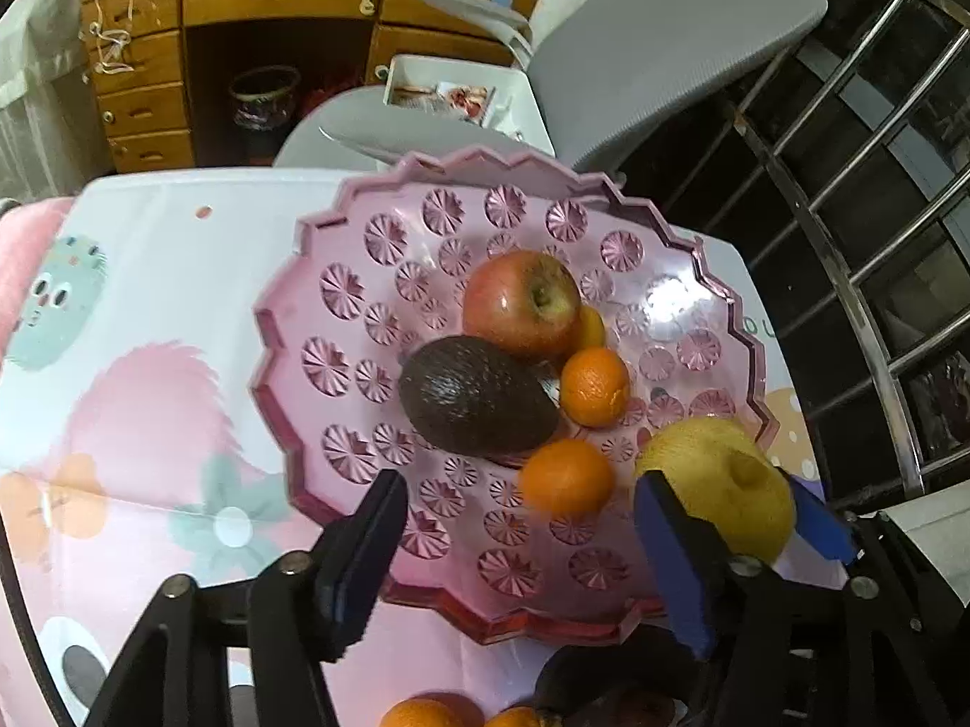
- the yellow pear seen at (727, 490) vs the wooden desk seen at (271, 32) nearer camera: yellow pear
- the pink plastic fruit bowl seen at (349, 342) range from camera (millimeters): 202
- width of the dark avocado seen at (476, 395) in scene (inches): 2.7
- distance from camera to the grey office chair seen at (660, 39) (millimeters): 384
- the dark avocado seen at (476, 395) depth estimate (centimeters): 19.0
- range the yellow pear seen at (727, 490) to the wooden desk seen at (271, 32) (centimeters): 155.7
